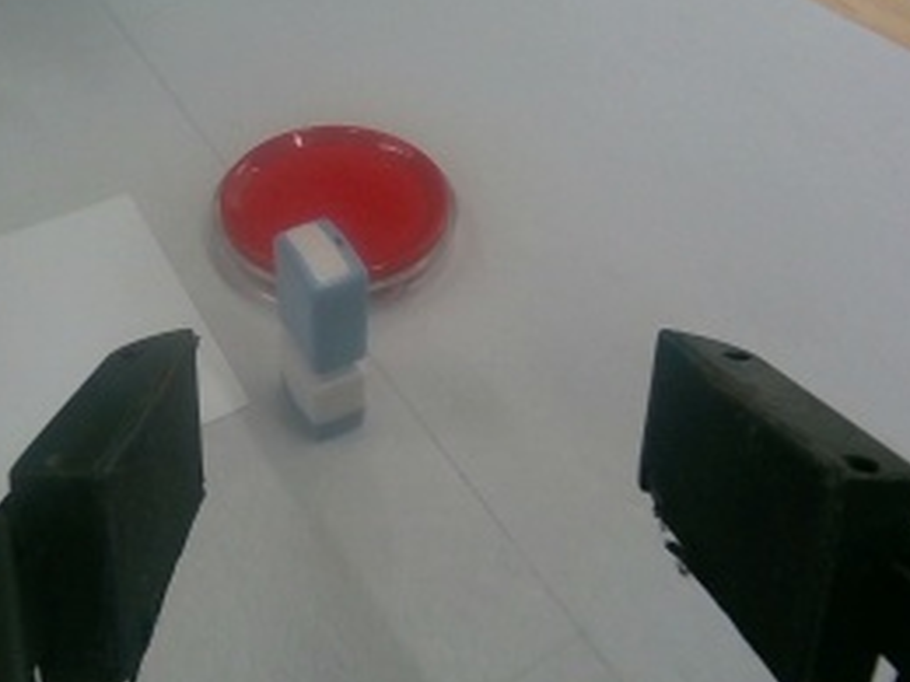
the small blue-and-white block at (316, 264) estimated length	36 mm
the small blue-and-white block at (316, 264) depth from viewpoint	169 mm
